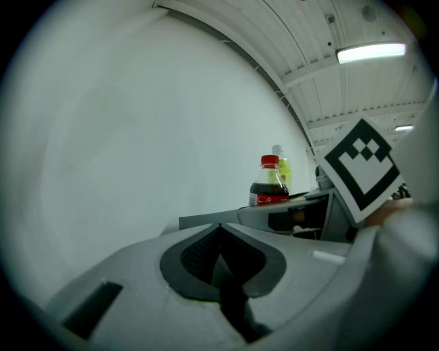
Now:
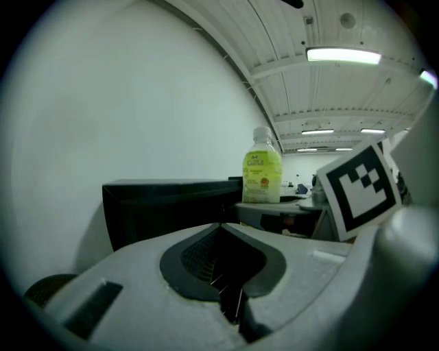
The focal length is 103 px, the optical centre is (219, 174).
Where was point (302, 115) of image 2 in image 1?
[336, 119]
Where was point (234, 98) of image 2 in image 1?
[272, 110]
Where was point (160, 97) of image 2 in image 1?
[212, 118]
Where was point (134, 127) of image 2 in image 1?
[190, 154]
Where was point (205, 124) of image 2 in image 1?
[253, 143]
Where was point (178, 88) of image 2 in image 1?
[226, 107]
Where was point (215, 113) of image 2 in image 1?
[260, 130]
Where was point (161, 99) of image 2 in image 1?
[213, 121]
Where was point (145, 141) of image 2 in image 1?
[202, 170]
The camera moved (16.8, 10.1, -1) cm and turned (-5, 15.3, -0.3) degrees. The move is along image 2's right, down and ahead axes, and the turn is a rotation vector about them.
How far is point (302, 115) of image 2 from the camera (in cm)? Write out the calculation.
Match in image 1: (336, 119)
Lens distortion: too large to triangulate
Depth ≈ 232.7 cm
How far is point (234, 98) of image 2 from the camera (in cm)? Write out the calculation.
Match in image 1: (272, 110)
Lens distortion: too large to triangulate
Depth ≈ 117.3 cm
